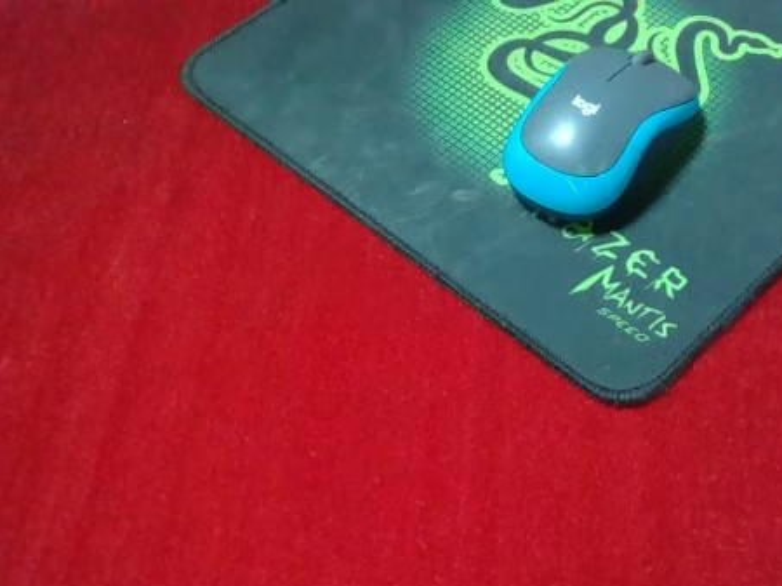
What's the grasp width for the mouse?
51 mm
What does the mouse measure lengthwise?
83 mm
Say the depth of the red cloth.
370 mm
